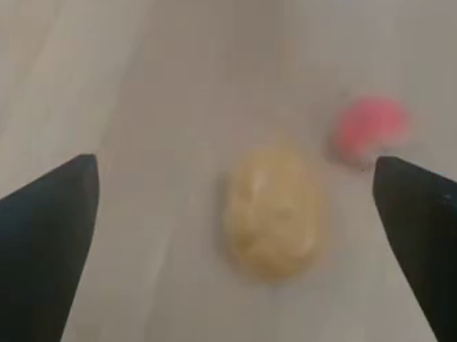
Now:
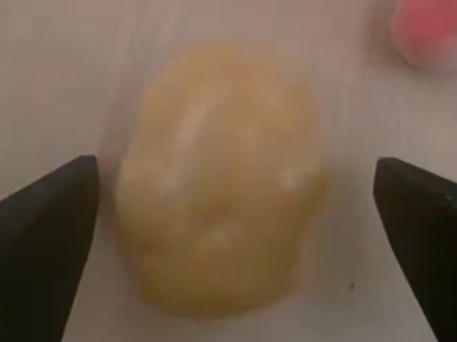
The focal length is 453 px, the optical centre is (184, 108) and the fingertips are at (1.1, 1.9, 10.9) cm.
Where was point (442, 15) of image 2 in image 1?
[362, 134]
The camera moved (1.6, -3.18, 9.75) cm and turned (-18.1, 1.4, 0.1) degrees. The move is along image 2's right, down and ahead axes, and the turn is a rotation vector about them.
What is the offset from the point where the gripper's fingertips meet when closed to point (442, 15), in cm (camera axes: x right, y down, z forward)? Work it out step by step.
In image 1: (362, 134)
Lens distortion: small
Without the rotation = (362, 134) rotated by (18.1, -1.4, -0.1) degrees = (355, -12)
Parallax in x = 355 - 442 = -87 px
Pixels from centre = 355 - 184 = 171 px
Depth = (focal length * move right - pixels from centre * move ahead) / parallax = (453 * 1.6 - 171 * 9.75) / (-87) = (724.8 - 1667.25) / (-87) = -942.45 / (-87) = 10.8 cm
Right of the camera = (x - centre x) * depth / focal length = (442 - 184) * 10.8 / 453 = 6.2 cm
Down from the camera = (y - centre y) * depth / focal length = (15 - 108) * 10.8 / 453 = -2.2 cm
Offset = (right, down, depth) - fingertips = (6.2, -2.2, 10.8) - (1.1, 1.9, 10.9) = (5.1, -4.1, -0.1) cm
If I closed now, would that point be between the fingertips? no
